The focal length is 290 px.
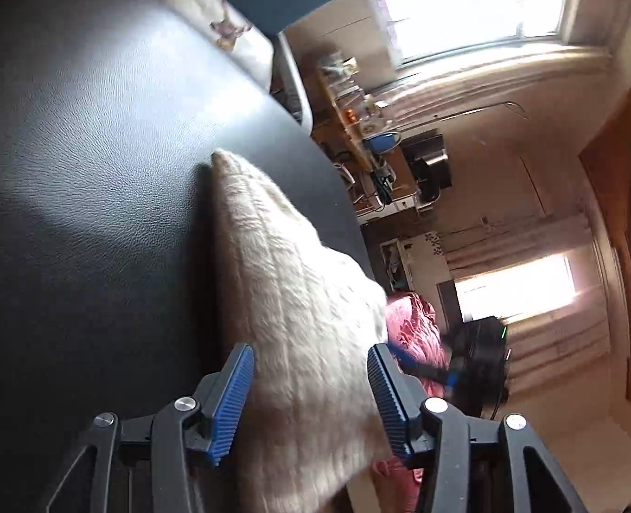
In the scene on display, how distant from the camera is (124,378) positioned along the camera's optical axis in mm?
131

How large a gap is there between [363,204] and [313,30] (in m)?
1.30

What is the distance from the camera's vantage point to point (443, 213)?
273.1 cm

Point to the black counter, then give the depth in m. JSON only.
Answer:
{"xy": [84, 158], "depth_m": 0.140}

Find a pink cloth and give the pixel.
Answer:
[413, 330]

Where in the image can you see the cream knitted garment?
(297, 320)

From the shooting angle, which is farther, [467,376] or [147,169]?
[467,376]

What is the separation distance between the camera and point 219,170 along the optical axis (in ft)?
0.84

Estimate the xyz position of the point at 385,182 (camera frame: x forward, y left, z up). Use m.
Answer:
(1.871, -0.474, 0.510)

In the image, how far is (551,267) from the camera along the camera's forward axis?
7.535 ft

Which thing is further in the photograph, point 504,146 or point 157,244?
point 504,146

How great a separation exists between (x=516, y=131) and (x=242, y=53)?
2.71 metres

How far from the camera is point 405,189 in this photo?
7.101 feet

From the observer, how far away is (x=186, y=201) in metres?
0.23

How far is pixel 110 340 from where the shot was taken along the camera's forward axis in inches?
5.21

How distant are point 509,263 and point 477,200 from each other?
736 millimetres

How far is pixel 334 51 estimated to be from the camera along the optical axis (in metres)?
1.14

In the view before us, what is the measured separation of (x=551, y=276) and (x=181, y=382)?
3390 mm

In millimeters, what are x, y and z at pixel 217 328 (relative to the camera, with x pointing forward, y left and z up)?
(221, 81, -59)
